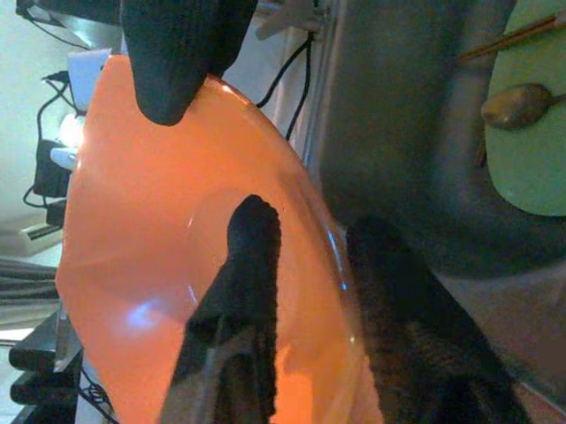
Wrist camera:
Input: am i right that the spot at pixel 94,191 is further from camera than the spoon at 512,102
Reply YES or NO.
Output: NO
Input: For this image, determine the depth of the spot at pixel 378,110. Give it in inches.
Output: 16.4 in
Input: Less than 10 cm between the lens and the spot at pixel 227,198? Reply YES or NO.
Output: NO
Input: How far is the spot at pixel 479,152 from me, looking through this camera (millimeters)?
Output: 385 mm
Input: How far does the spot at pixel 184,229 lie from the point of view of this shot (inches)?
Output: 8.7 in
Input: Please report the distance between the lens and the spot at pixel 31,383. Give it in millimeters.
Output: 547 mm
